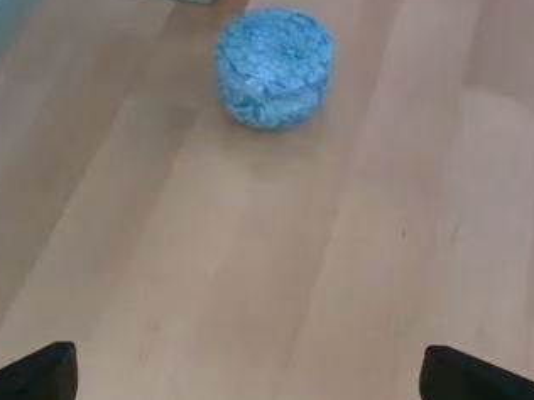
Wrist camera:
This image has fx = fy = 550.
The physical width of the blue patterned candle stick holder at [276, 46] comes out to 6 cm.
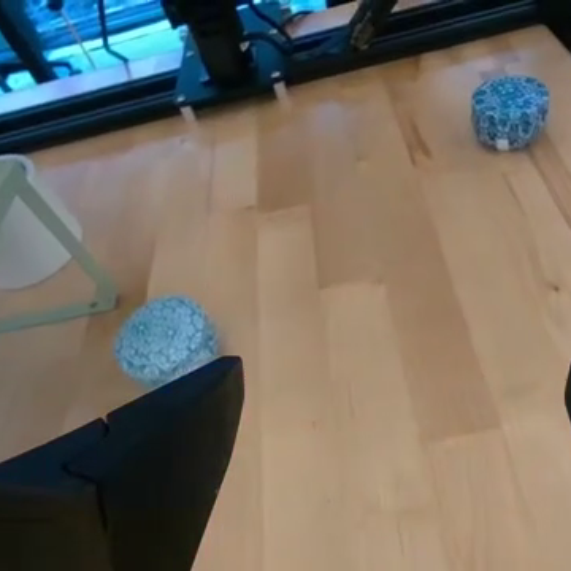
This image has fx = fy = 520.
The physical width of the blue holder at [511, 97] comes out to 6 cm.
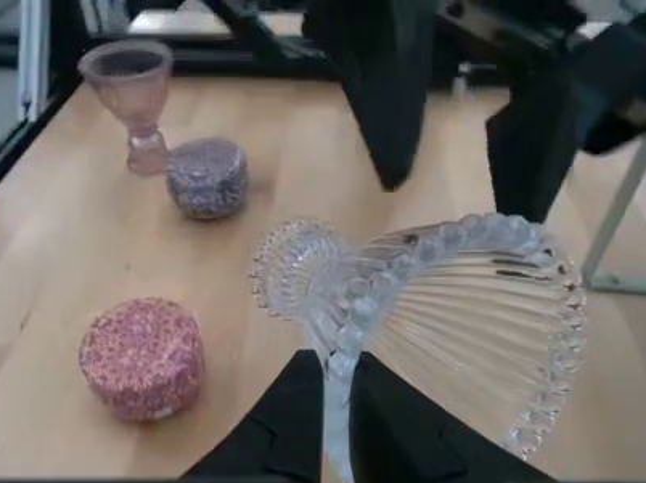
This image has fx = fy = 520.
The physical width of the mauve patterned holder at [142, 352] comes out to 6 cm.
